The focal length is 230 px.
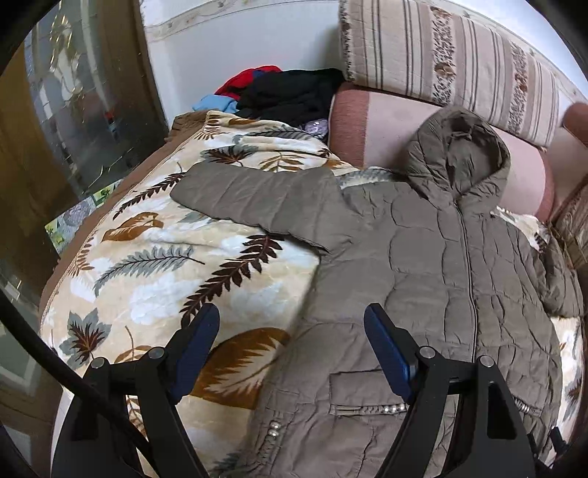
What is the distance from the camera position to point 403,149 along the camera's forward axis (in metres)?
0.460

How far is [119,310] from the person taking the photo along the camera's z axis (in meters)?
0.281

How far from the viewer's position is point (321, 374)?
20.9 centimetres

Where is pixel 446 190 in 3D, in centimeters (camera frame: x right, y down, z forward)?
(32.2, -11.4, 38.3)

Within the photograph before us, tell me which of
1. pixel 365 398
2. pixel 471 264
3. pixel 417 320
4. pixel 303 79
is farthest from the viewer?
pixel 303 79

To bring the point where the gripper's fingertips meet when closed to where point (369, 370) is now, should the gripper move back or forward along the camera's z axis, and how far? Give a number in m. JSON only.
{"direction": "forward", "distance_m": 0.072}

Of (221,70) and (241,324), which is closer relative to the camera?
(241,324)

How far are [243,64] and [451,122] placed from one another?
78.4 cm

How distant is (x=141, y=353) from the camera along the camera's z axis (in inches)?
9.52

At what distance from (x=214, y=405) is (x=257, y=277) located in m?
0.191

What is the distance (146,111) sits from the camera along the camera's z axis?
763 mm

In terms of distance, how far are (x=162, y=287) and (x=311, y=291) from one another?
0.777 feet

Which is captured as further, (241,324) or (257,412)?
(241,324)

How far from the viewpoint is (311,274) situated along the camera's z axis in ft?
1.065

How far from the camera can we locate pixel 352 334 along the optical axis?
23.3cm

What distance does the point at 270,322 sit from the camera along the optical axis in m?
0.284

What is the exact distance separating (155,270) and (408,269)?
397 millimetres

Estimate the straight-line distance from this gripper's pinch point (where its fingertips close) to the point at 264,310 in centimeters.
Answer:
17.8

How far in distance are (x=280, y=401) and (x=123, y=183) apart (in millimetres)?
663

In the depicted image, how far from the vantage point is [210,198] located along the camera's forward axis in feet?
1.388

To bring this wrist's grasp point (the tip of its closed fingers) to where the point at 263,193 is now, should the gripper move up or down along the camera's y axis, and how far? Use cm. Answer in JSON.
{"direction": "up", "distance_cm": 12.7}

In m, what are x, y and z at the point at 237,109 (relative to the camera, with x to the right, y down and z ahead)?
(-0.195, -0.480, 0.677)

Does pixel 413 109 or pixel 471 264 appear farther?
pixel 413 109

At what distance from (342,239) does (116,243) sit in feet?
1.449

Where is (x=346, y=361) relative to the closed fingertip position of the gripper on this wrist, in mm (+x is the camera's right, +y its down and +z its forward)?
(58, 90, 83)

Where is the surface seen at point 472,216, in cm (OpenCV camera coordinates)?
(35.0, -5.6, 33.4)

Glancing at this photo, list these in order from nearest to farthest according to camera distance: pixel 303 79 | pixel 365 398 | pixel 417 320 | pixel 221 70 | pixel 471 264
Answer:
1. pixel 365 398
2. pixel 417 320
3. pixel 471 264
4. pixel 303 79
5. pixel 221 70
